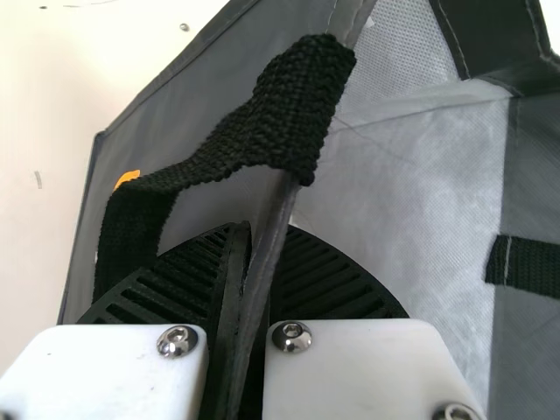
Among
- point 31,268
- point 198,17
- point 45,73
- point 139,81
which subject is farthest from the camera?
point 198,17

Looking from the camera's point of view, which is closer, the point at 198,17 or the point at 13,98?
the point at 13,98

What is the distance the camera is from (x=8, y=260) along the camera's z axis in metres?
0.385

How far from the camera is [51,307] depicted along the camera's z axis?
15.52 inches

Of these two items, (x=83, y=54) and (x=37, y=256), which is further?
(x=83, y=54)

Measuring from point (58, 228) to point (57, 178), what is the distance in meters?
0.065

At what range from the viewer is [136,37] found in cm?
54.0

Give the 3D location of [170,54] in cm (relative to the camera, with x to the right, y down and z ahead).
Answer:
(-18.3, -25.6, 56.5)

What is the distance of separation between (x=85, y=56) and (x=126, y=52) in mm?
60

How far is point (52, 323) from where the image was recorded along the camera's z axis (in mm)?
393

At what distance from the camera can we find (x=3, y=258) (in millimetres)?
383

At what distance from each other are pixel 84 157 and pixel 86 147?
0.016 m

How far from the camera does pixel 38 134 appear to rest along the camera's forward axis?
1.416 feet

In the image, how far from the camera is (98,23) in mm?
512

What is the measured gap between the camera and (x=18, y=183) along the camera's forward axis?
408 mm

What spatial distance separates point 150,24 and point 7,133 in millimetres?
282

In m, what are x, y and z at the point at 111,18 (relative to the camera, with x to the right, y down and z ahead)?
(-0.261, -0.295, 0.526)
